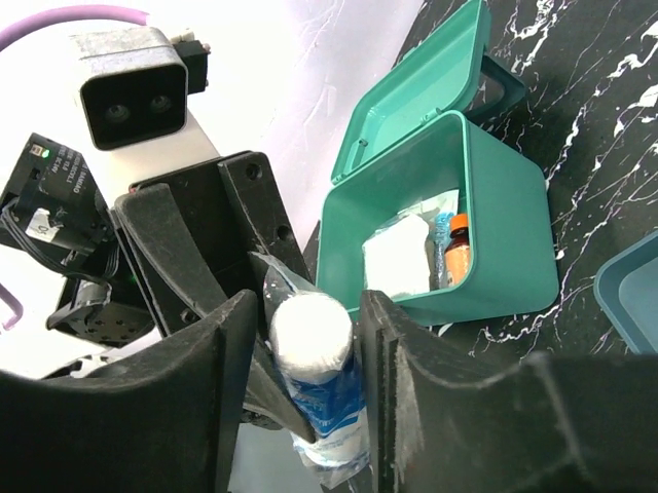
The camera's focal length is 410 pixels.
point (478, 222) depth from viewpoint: 0.296 metres
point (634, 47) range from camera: 0.343 metres
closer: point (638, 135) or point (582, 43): Point (638, 135)
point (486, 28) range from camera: 0.384 metres
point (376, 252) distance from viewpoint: 0.461 metres
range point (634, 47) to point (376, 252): 0.297 metres
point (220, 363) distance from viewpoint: 0.098 metres
